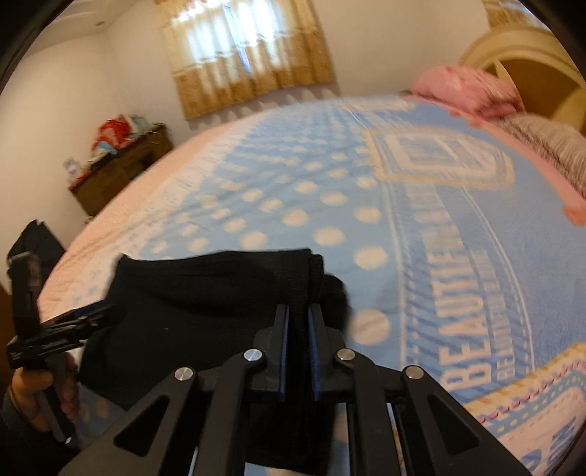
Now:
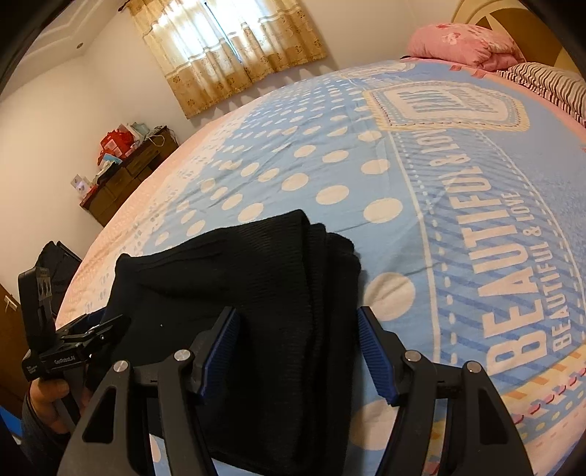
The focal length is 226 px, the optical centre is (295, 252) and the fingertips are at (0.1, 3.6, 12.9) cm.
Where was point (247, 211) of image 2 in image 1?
[251, 239]
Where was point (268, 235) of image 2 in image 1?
[278, 266]
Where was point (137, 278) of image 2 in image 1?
[138, 282]
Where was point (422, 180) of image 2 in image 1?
[406, 234]
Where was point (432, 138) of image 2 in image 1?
[421, 193]
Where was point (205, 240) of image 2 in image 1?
[213, 259]
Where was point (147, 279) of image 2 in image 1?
[150, 286]
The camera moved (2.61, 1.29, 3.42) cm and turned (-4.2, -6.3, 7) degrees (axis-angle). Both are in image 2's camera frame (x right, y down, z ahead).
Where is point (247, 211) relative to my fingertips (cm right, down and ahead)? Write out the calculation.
Match in image 1: (251, 239)
Lens distortion: small
Without the rotation = (251, 239) rotated by (4.2, 6.3, -7) degrees = (274, 227)
Parallax in x = 274 - 247 = 27 px
Pixels from centre = 274 - 295 = -21 px
Depth = (focal length · move right - pixels from centre · move ahead) / parallax = (226 · 2.61 - (-21) · 3.42) / 27 = (589.86 - (-71.82)) / 27 = 661.68 / 27 = 24.5 cm
Right of the camera ≈ -5.4 cm
Down from the camera ≈ -4.6 cm
From the fingertips = (right, down, depth) - fingertips = (-5.4, -4.6, 24.5) - (0.1, 3.6, 12.9) = (-5.5, -8.2, 11.6) cm
Between the fingers? no
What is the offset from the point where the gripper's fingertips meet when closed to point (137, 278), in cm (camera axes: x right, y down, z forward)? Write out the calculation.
Match in image 1: (138, 282)
Lens distortion: too large to triangulate
Estimated depth ≈ 18.1 cm
Right of the camera ≈ -15.5 cm
Down from the camera ≈ 2.5 cm
From the fingertips = (right, down, depth) - fingertips = (-15.5, 2.5, 18.1) - (0.1, 3.6, 12.9) = (-15.6, -1.1, 5.2) cm
Between the fingers? no
